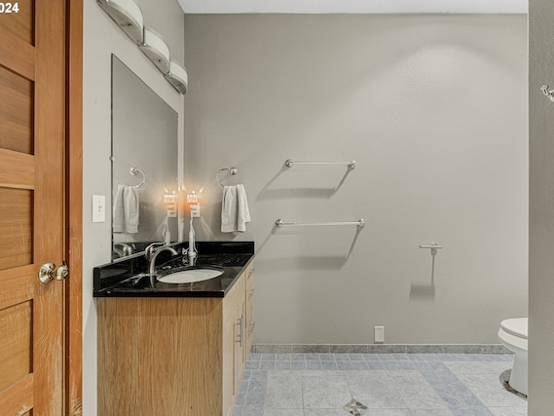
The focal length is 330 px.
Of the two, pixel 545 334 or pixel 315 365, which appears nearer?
pixel 545 334

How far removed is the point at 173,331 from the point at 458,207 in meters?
2.34

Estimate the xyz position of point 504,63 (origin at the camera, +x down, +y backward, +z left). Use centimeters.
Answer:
(-117, -266, -185)

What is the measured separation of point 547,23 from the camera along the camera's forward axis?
3.57 feet

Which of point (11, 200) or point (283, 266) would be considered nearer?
point (11, 200)

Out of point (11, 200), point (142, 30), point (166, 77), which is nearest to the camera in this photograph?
point (11, 200)

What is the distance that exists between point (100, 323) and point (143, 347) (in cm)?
22

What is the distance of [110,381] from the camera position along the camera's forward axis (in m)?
1.48

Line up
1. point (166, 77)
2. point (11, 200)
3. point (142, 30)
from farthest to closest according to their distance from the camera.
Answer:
point (166, 77), point (142, 30), point (11, 200)

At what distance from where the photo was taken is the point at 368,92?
2681 mm

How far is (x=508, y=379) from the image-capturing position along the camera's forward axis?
2.23 m

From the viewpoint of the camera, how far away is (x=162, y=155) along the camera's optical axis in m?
2.26

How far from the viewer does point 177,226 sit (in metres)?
2.60

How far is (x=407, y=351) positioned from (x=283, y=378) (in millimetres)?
1081

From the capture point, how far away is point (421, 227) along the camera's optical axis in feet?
8.79

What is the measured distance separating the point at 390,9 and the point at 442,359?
278 centimetres

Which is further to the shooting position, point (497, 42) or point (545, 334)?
point (497, 42)

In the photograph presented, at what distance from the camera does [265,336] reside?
270 cm

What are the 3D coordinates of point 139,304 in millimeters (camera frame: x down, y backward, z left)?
(422, -1477, 600)

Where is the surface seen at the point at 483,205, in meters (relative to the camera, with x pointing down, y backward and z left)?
(-0.02, -2.67, -1.68)

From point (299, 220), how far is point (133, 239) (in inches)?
50.9

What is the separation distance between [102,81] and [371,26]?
2121 millimetres

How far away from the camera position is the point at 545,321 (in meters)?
1.08
